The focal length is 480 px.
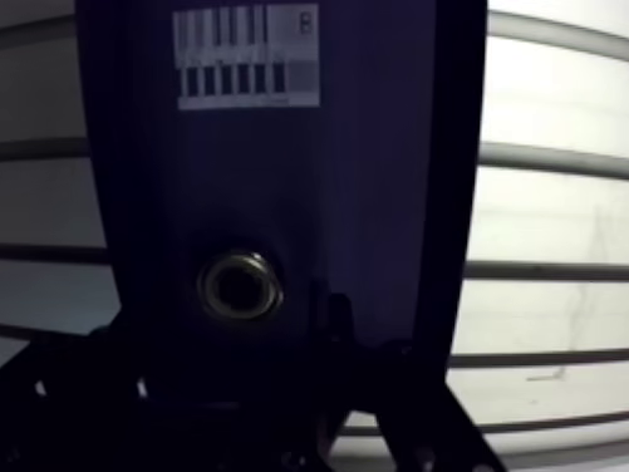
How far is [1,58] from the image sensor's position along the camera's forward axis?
6.36 inches

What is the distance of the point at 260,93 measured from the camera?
0.16 metres

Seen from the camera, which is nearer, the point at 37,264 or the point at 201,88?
the point at 201,88

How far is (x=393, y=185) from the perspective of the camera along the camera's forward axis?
0.17 meters

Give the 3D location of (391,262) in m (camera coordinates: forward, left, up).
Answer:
(0.186, -0.030, -0.010)

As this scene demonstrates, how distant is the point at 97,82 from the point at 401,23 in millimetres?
103

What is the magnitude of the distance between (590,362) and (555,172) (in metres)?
0.11

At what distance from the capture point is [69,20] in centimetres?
16.0

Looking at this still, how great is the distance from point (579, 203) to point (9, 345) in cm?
29.7

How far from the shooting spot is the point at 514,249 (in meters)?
0.19

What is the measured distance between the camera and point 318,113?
6.41 inches

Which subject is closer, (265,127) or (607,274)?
(265,127)

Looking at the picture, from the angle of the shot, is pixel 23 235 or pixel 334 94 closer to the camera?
pixel 334 94

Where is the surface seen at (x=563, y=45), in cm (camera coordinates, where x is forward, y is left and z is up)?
(15.4, -9.3, 7.3)

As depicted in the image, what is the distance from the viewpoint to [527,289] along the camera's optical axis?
198mm

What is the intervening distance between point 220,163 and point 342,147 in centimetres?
4.4

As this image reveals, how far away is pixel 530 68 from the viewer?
0.16 metres

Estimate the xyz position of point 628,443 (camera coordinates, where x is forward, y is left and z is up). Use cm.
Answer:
(24.2, -20.4, -13.4)

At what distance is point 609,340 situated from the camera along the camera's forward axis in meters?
0.21

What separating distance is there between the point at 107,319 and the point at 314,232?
0.11 m

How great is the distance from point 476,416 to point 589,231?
11.4 centimetres
